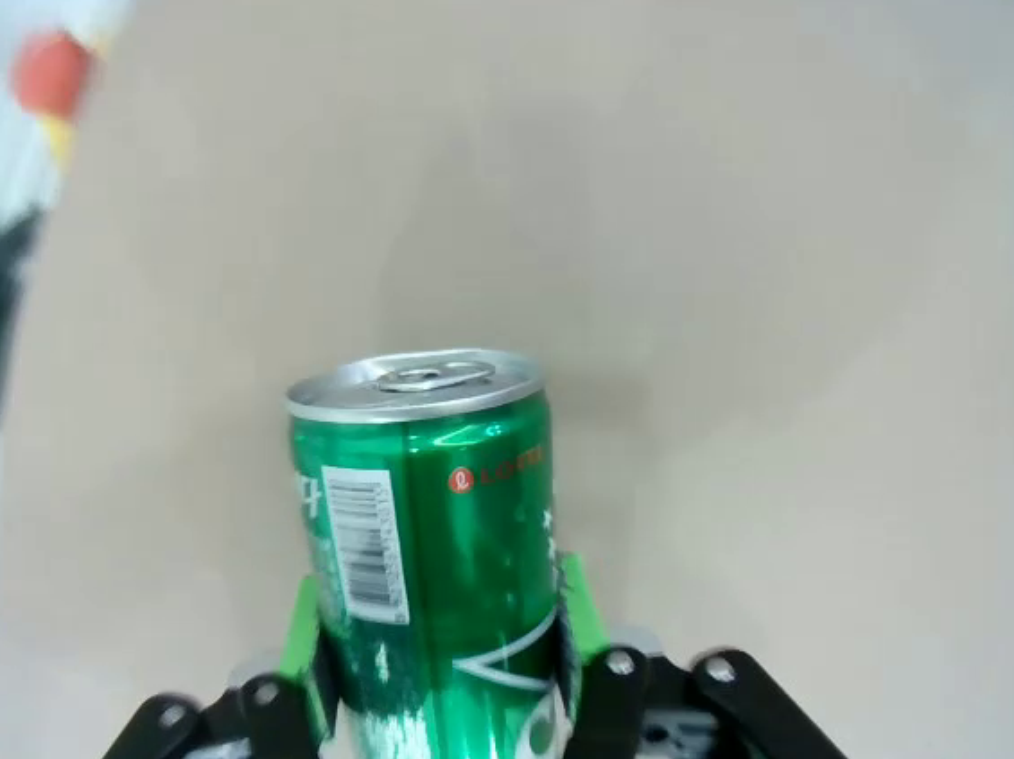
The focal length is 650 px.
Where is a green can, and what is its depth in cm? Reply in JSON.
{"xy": [422, 451], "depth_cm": 11.7}
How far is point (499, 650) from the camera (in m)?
0.13
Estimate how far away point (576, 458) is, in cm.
18.4
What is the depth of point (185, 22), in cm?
19.1
